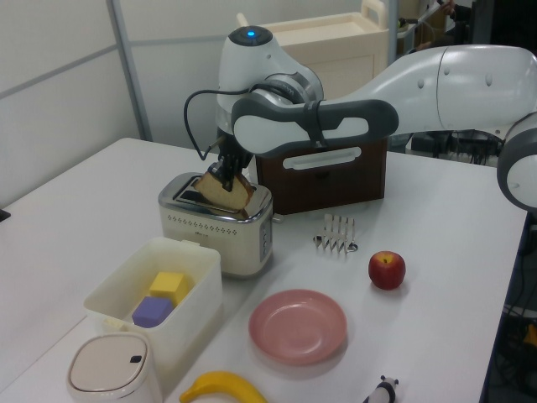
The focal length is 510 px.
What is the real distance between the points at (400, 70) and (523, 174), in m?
0.21
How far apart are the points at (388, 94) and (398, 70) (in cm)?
3.8
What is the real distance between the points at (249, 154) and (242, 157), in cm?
3.7
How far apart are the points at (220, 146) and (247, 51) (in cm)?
22.3
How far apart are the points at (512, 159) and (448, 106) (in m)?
0.11
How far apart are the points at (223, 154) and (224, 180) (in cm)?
6.2
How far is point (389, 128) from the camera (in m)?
0.68
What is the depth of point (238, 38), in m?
0.80
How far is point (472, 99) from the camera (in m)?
0.63
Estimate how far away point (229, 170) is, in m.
1.01
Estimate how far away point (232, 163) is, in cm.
99.4
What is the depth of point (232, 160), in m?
0.99
